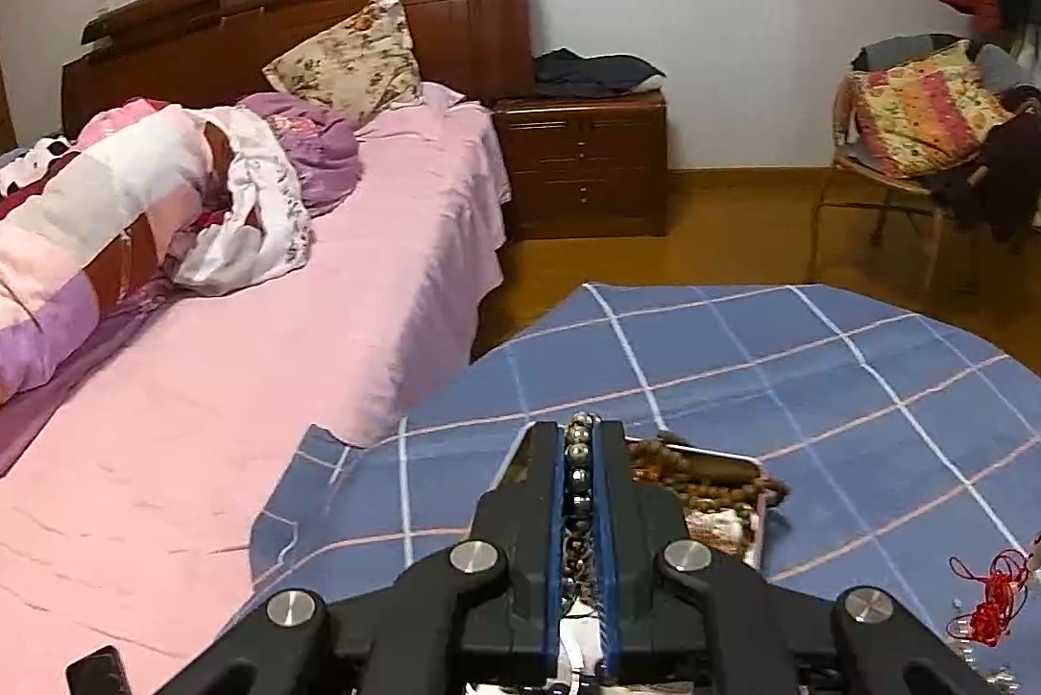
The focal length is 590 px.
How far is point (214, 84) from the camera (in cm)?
175.3
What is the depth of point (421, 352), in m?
0.884
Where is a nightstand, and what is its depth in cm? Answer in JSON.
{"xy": [583, 160], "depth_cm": 182.9}
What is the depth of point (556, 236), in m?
1.957
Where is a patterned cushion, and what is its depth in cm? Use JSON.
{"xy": [359, 64], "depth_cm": 160.3}
